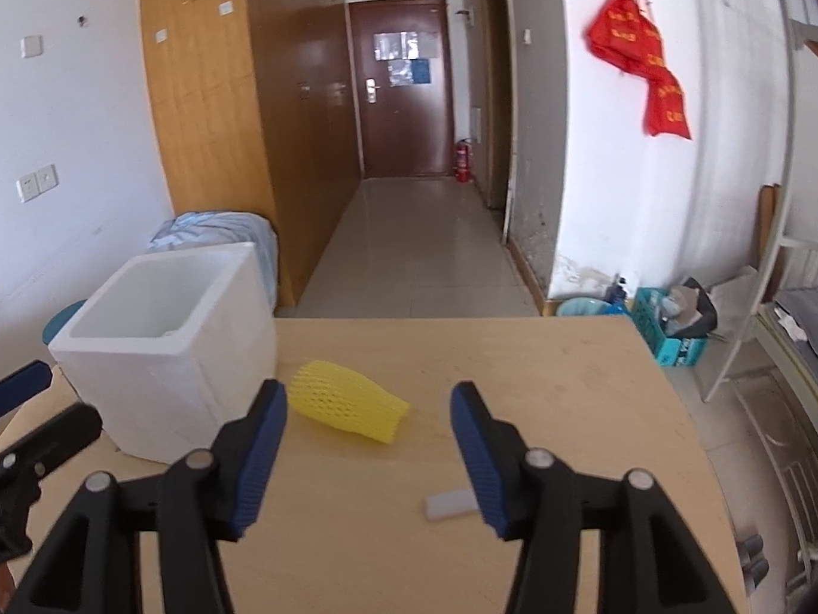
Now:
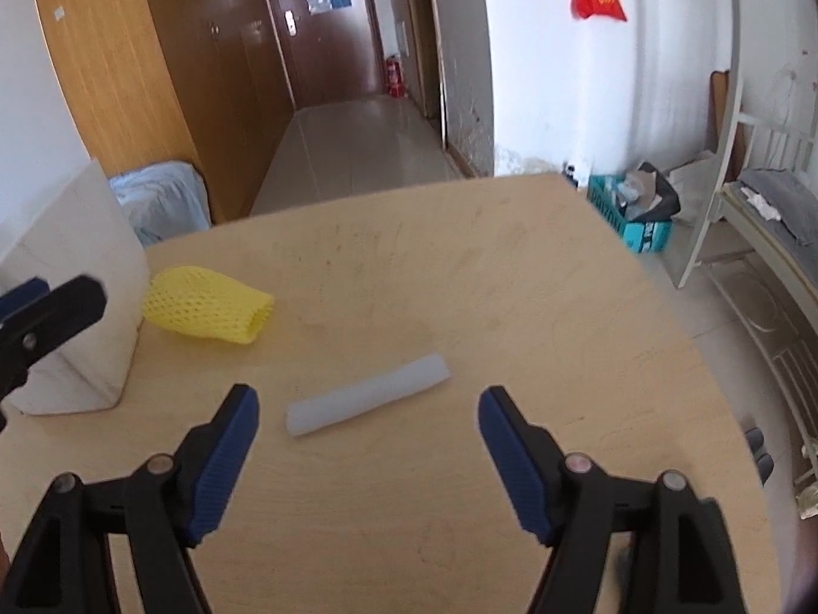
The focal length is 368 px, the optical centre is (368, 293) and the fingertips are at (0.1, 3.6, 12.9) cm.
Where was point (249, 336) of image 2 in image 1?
[393, 437]
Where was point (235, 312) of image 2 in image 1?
[382, 416]
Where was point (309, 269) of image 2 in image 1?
[432, 383]
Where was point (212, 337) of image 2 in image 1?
[357, 433]
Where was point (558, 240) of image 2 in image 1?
[621, 383]
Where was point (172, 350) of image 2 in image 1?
[315, 435]
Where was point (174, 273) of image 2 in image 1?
[320, 370]
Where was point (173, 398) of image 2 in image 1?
[317, 479]
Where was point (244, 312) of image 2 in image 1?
[391, 417]
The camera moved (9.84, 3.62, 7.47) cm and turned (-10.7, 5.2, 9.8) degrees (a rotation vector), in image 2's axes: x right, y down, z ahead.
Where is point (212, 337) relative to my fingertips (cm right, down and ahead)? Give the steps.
Match in image 1: (357, 433)
Lens distortion: too large to triangulate
Depth by eye ≈ 27.3 cm
Right of the camera ≈ -12.4 cm
Down from the camera ≈ 3.5 cm
Offset = (right, down, depth) - fingertips = (-12.4, 3.5, 27.3) - (0.1, 3.6, 12.9) = (-12.5, -0.1, 14.4) cm
Is that point where the fingertips would close? no
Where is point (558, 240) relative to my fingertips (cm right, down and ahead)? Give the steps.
Match in image 1: (621, 383)
Lens distortion: too large to triangulate
Depth by eye ≈ 30.3 cm
Right of the camera ≈ 17.5 cm
Down from the camera ≈ -4.9 cm
Offset = (right, down, depth) - fingertips = (17.5, -4.9, 30.3) - (0.1, 3.6, 12.9) = (17.4, -8.5, 17.4) cm
Is that point where the fingertips would close? no
